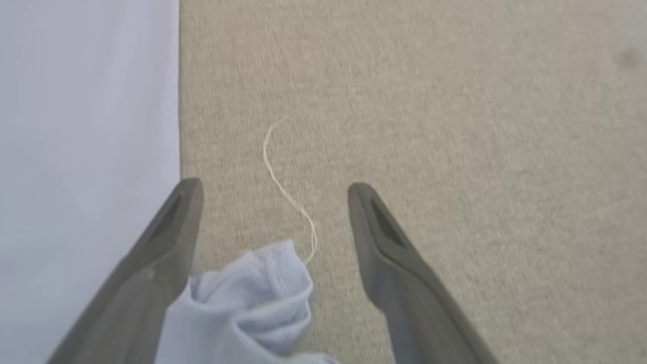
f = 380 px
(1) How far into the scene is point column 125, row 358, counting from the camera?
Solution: Close to 5.9 centimeters.
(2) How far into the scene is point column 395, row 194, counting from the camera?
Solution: Close to 18.8 centimeters.
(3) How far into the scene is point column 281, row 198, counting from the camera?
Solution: Close to 17.5 centimeters.
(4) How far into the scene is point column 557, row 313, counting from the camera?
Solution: Close to 17.7 centimeters.
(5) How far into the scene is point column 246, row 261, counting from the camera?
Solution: Close to 16.1 centimeters.
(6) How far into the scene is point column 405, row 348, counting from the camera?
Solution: Close to 7.8 centimeters.
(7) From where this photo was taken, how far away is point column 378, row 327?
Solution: I'd estimate 15.7 centimeters.
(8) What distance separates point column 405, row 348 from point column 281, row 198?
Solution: Close to 10.6 centimeters.
